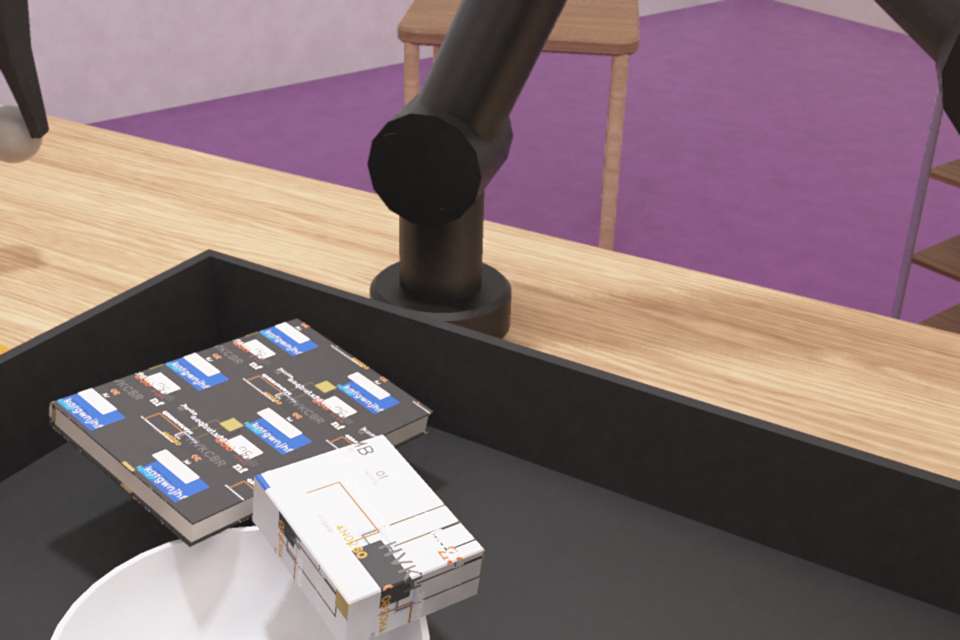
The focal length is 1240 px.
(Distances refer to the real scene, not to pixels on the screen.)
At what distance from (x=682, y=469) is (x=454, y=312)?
8.70 inches

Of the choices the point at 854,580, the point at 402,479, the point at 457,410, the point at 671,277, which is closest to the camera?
the point at 402,479

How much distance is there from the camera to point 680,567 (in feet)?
2.16

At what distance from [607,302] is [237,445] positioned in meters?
0.38

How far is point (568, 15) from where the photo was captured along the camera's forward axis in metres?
2.33

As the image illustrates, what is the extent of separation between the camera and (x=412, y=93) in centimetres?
227.6

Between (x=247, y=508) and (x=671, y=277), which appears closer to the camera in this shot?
(x=247, y=508)

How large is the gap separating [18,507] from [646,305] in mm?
469

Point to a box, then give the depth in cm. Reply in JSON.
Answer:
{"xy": [366, 538], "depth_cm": 54.7}

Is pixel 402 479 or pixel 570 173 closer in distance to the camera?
pixel 402 479

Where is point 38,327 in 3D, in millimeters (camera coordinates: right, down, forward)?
(-314, 5, 879)

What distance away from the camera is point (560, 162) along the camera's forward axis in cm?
293.9

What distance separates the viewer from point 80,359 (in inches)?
29.06

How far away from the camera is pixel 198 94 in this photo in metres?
3.26

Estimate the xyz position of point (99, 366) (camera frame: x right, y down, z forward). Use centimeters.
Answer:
(-23.2, 2.8, 75.4)

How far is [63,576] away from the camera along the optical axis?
0.64m

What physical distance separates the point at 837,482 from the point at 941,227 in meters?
2.19

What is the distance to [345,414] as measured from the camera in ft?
2.25
